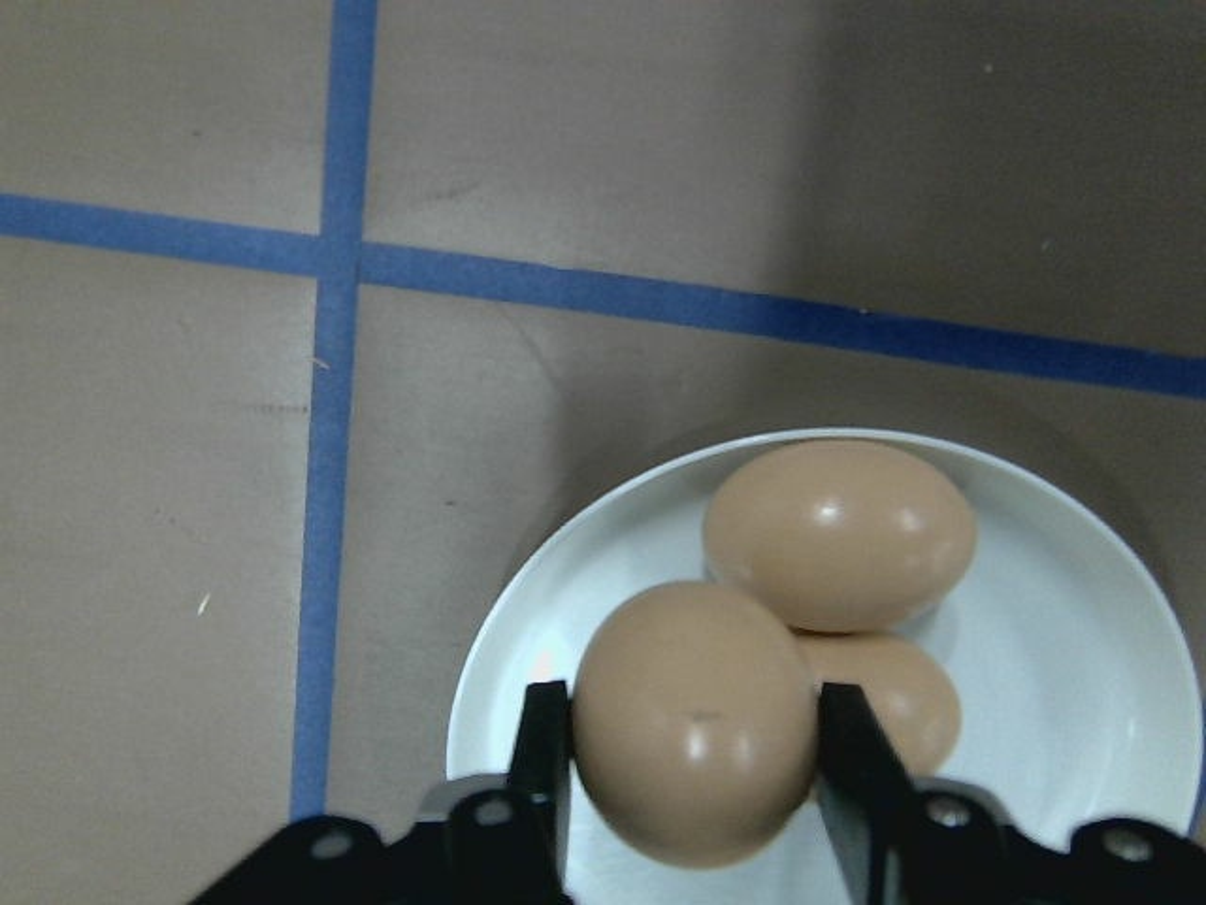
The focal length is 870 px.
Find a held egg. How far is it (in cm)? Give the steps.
Location: (696, 740)
Edges: (694, 583), (694, 864)
Span in pixels = 864 - 583 = 281 px
Real span ≈ 4.5 cm
Distance = focal length * real span / span in pixels = 870 * 4.5 / 281 = 13.9 cm
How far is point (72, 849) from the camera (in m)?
0.253
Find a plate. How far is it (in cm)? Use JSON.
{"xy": [1103, 662], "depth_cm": 21.3}
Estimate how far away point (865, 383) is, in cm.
20.7
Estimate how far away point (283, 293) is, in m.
0.208
